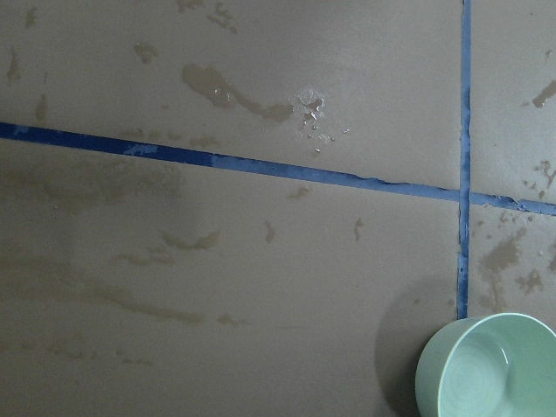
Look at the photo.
Depth estimate for the spot at pixel column 545, row 295, please. Write numbers in words.
thirty-five centimetres
For this image, determine the depth of the spot at pixel column 95, row 344. Write numbers in words.
twenty-six centimetres
Can you tell if the spot at pixel column 423, row 292 is more than 10 centimetres away from the camera?
yes
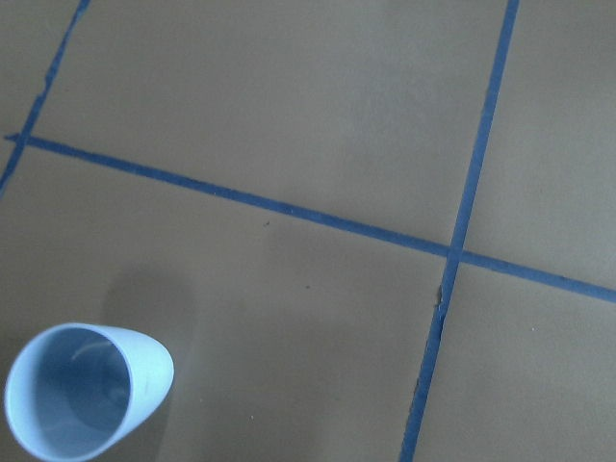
Depth estimate for the spot at pixel column 432, row 251, please. Write numbers in words.
thirty-seven centimetres
For this image, determine the depth of the spot at pixel column 119, row 372. Write numbers in words.
thirty-four centimetres
Can you tell if the spot at pixel column 408, row 54 is more than 20 centimetres away from the camera?
yes
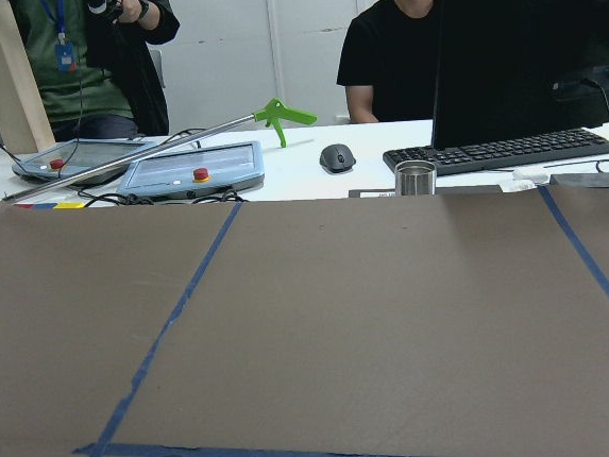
Depth estimate for the spot at pixel column 97, row 164, please. Write numbers in words.
one hundred twelve centimetres
For this image, determine the depth of the spot at pixel column 416, row 66. Write numbers in words.
one hundred fifty-six centimetres
Can you tell if the spot at pixel column 272, row 124 is more than 200 centimetres away from the camera?
no
